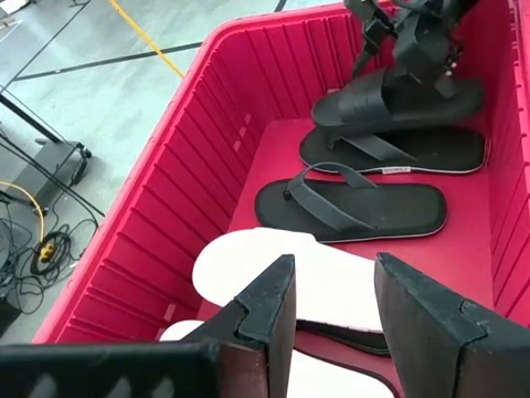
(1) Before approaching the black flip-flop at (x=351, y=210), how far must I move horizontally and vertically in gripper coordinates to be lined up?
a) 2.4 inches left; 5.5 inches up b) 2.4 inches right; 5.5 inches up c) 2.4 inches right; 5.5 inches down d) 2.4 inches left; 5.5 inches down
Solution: c)
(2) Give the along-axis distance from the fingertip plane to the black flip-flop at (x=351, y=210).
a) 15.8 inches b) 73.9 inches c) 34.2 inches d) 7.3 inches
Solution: a)
